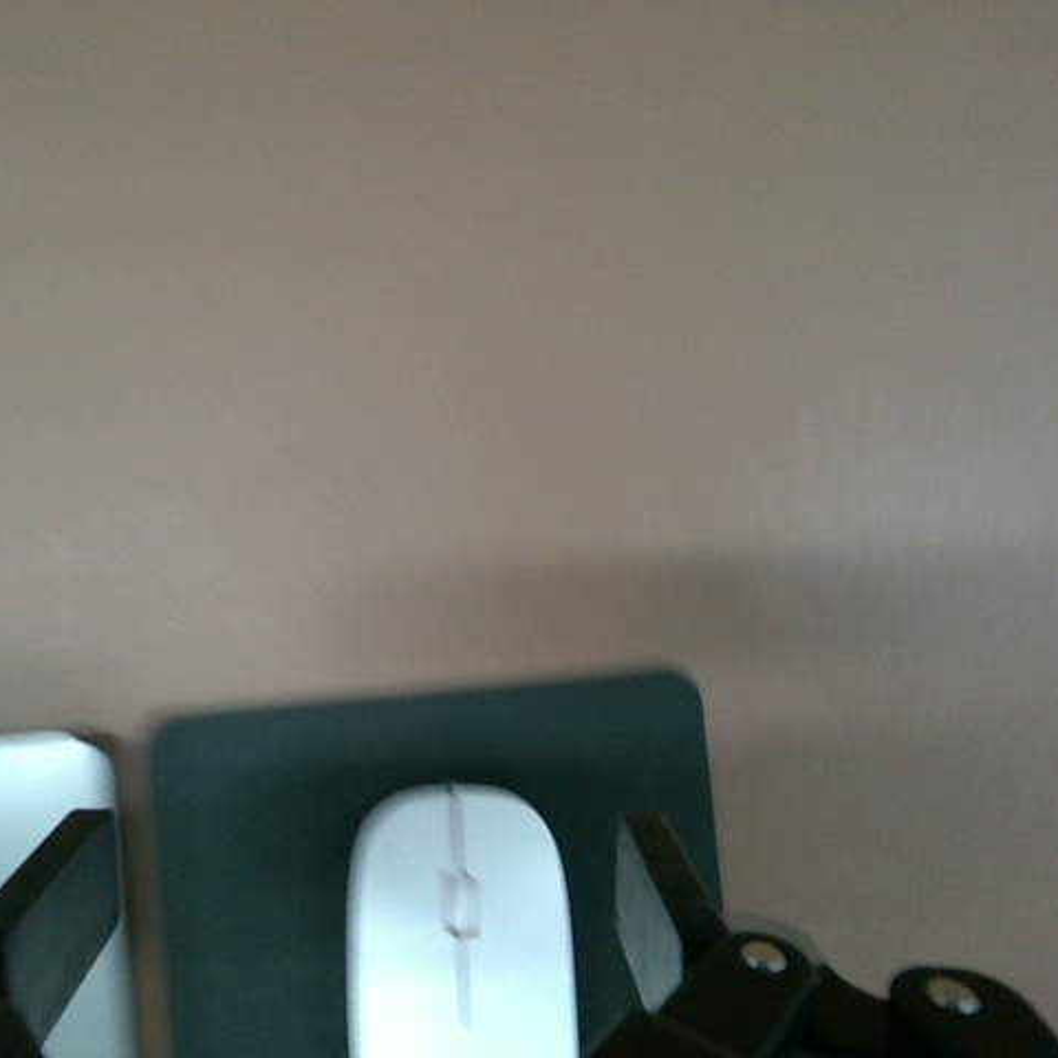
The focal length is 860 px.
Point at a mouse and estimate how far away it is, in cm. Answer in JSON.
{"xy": [461, 968], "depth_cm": 22.9}
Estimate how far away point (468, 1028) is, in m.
0.227
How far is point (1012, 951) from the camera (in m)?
0.249
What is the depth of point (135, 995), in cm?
25.0
